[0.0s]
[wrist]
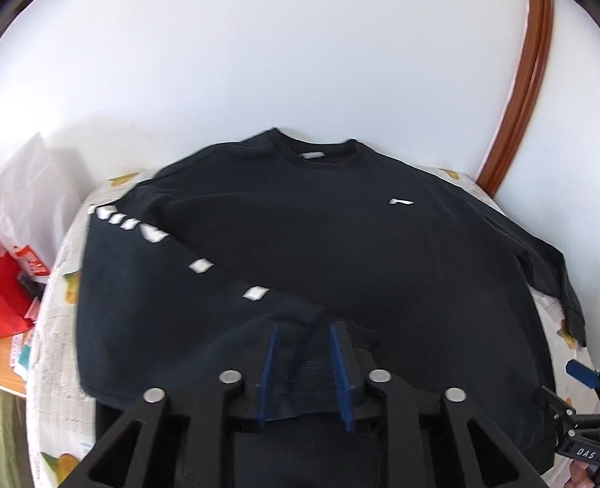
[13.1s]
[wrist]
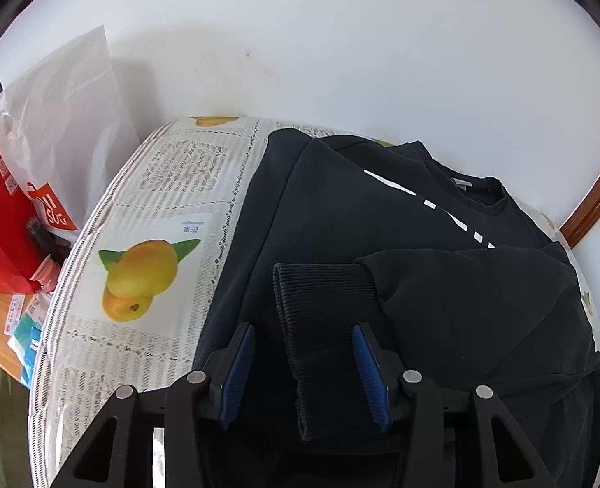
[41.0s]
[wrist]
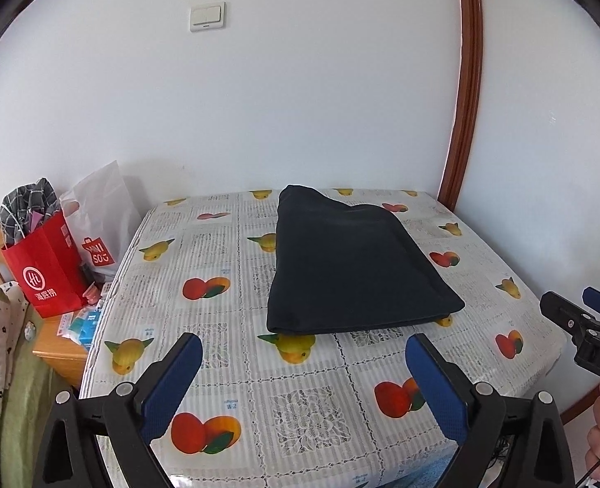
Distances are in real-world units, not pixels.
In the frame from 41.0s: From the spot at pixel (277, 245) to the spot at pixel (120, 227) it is 18.4 inches.
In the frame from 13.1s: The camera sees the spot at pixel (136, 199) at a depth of 7.4 inches.
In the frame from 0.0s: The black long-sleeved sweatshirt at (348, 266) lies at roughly 10.5 inches from the camera.
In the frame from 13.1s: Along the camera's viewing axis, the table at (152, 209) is 7.2 inches out.
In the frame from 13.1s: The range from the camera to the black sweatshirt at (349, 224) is 6.7 inches.
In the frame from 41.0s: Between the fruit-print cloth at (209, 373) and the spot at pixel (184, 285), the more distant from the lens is the spot at pixel (184, 285).
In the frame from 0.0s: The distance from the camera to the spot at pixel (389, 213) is 13.8 inches.
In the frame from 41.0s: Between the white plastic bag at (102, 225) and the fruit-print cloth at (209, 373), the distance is 19.9 inches.
